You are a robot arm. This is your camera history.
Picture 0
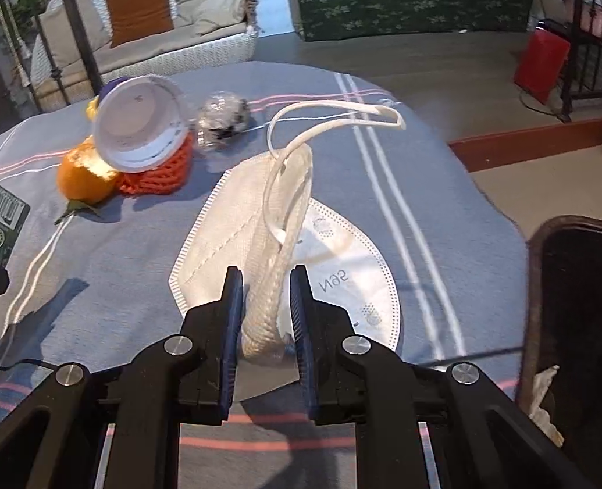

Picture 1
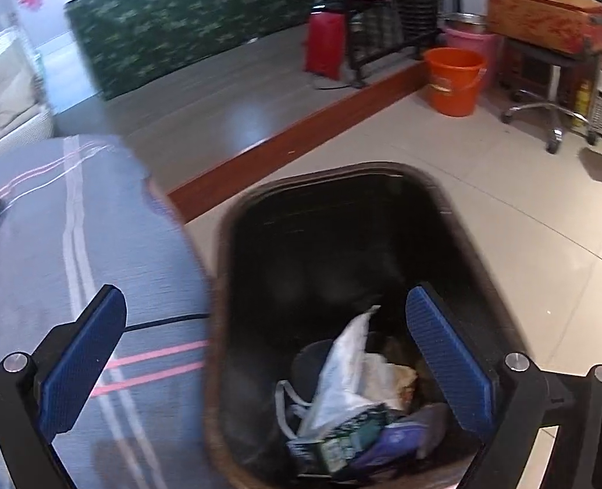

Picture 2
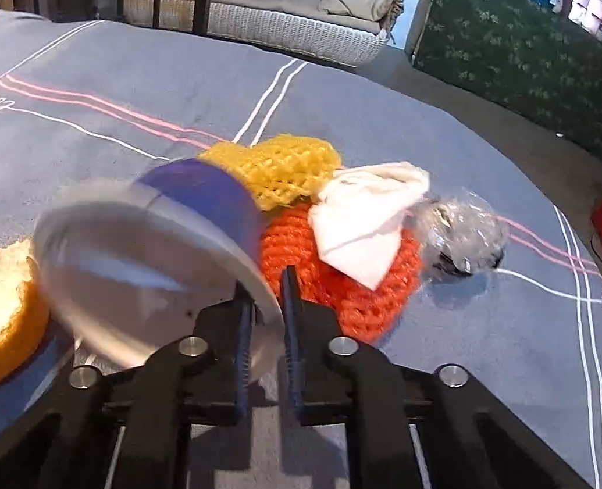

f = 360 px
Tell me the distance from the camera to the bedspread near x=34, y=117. About 224 millimetres.
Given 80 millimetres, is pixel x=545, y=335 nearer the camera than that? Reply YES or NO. NO.
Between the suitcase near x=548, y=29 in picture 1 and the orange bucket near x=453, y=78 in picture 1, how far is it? About 501 millimetres.
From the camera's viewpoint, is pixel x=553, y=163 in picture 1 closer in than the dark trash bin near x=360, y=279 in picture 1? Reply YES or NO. NO.
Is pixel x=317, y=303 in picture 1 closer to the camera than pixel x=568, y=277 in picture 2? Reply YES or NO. NO.
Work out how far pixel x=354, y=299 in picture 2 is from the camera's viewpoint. About 157 millimetres.
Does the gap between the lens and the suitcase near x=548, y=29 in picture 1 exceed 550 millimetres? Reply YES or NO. YES.
